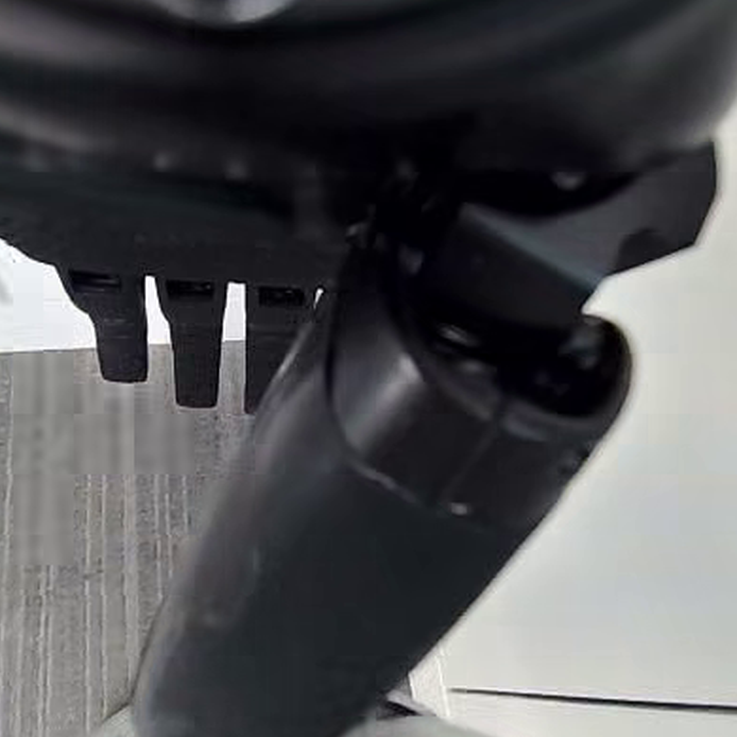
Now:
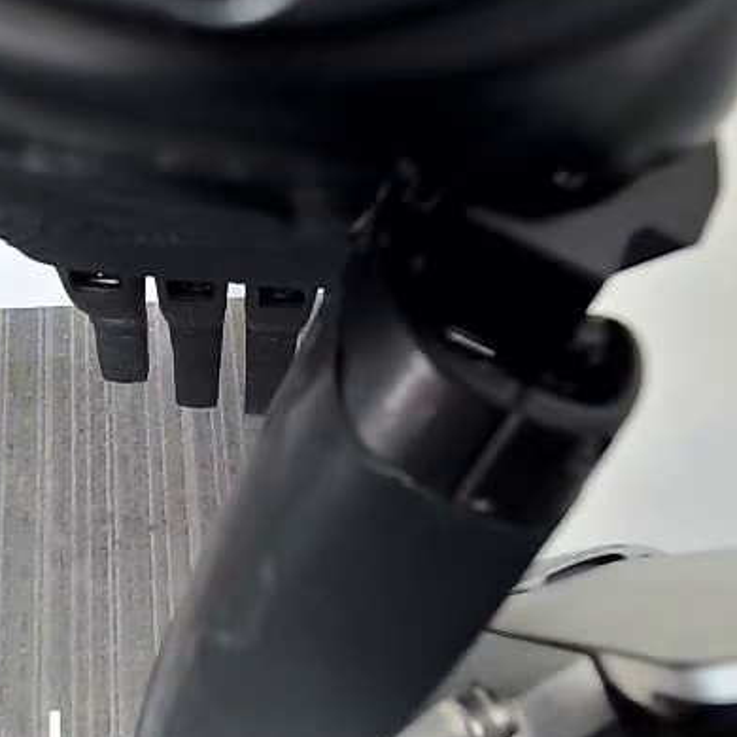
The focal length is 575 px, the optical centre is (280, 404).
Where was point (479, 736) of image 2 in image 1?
moved
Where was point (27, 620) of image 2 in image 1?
out of view
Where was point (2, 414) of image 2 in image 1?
out of view
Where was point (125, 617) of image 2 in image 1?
[57, 672]
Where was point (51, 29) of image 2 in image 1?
on the gripper
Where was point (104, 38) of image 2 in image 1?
on the gripper
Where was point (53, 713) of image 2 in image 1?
out of view
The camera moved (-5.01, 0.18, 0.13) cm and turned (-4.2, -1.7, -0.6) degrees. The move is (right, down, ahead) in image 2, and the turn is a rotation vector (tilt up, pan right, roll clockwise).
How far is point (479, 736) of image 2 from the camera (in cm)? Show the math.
In image 1: it moved, so can't triangulate
Estimated depth ≈ 7.0 cm
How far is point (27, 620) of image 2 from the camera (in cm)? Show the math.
In image 1: out of view, so can't triangulate
Estimated depth ≈ 63.4 cm
